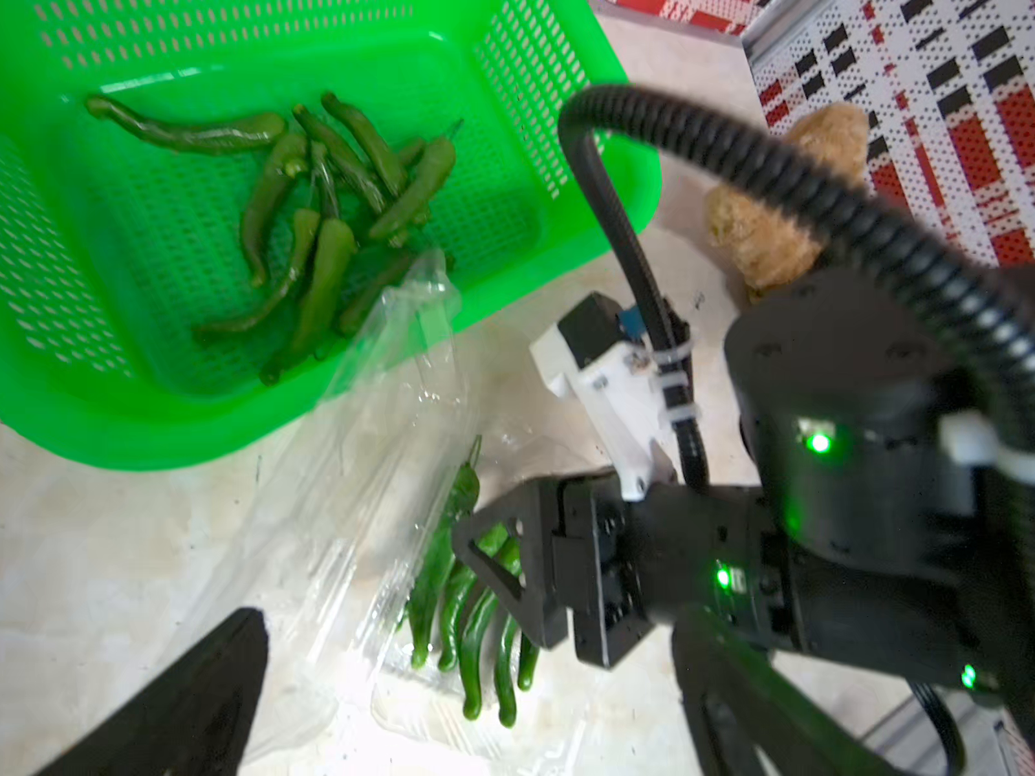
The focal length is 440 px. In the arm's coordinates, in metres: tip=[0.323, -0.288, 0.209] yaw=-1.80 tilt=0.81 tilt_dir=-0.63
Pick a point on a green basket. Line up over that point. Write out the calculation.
Green basket: at (61, 233)
Going straight down, the gripper lands at: (348, 553)
Error right in the picture: about -0.165 m
Error up in the picture: about 0.161 m
Picture right, in the arm's axes = (cos(yaw), sin(yaw)) = (cos(-1.80), sin(-1.80)) = (-0.227, -0.974)
Picture up, in the arm's axes = (-sin(yaw), cos(yaw)) = (0.974, -0.227)
Move = error right * picture right + error up * picture up = -0.165 * (-0.227, -0.974) + 0.161 * (0.974, -0.227) = (0.194, 0.124) m
Goal = tip + move = (0.323, -0.288) + (0.194, 0.124) = (0.517, -0.164) m
Distance to move = sqrt(0.194^2 + 0.124^2) = 0.230 m
Lined up to begin with (within 0.02 m)? 0.230 >= 0.02, so no
